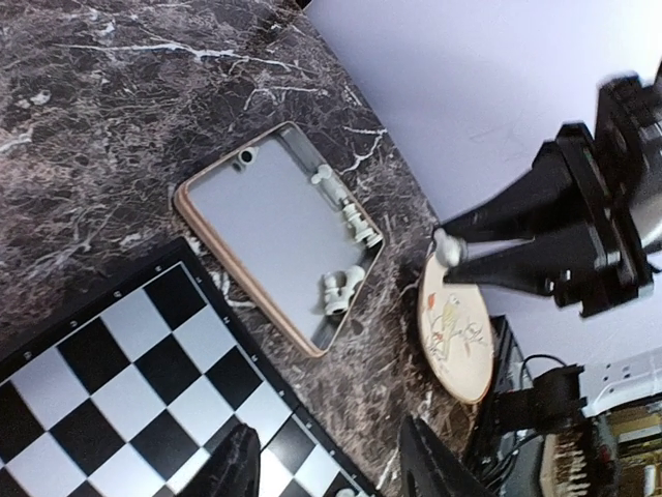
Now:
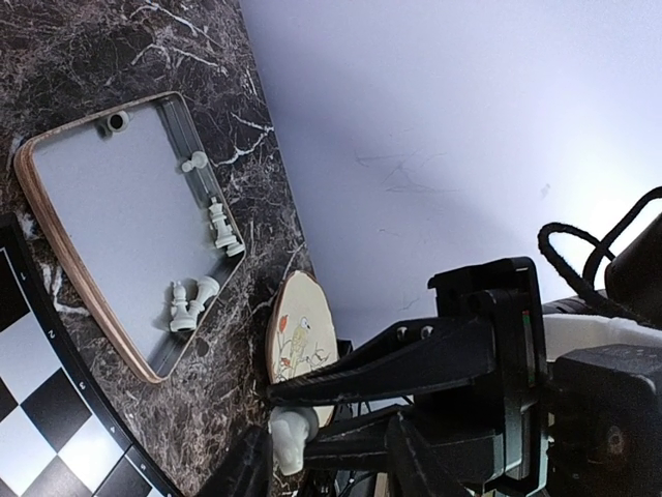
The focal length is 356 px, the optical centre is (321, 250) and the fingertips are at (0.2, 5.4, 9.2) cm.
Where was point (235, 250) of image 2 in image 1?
[374, 240]
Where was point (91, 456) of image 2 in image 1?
[263, 413]
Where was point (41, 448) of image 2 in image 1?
[222, 407]
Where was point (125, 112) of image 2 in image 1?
[252, 147]
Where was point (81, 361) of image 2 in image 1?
[252, 341]
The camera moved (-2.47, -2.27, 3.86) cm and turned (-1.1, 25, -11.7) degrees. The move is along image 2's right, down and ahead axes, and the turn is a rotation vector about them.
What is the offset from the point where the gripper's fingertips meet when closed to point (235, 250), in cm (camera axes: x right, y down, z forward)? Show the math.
In image 1: (374, 240)
Lens distortion: small
With the camera's turn undone = (374, 240) rotated by (1.1, -25, 11.7) degrees = (218, 228)
Parallax in y = 228 - 250 = -22 px
Pixels from centre = 228 - 250 = -22 px
Depth = (focal length * move down - pixels from centre * move ahead) / parallax = (356 * (-2.27) - (-22) * 3.86) / (-22) = (-808.12 - (-84.92)) / (-22) = -723.2 / (-22) = 32.9 cm
Right of the camera: about -8.2 cm
Down from the camera: about 0.0 cm
From the fingertips = (right, down, depth) - fingertips = (-8.2, 0.0, 32.9) - (0.2, 5.4, 9.2) = (-8.4, -5.4, 23.7) cm
Between the fingers? no
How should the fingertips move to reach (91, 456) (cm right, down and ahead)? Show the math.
In image 1: (263, 413)
Lens distortion: too large to triangulate
Estimated depth: about 13.7 cm
Right of the camera: about -12.1 cm
Down from the camera: about 10.8 cm
From the fingertips = (right, down, depth) - fingertips = (-12.1, 10.8, 13.7) - (0.2, 5.4, 9.2) = (-12.3, 5.4, 4.5) cm
Between the fingers? no
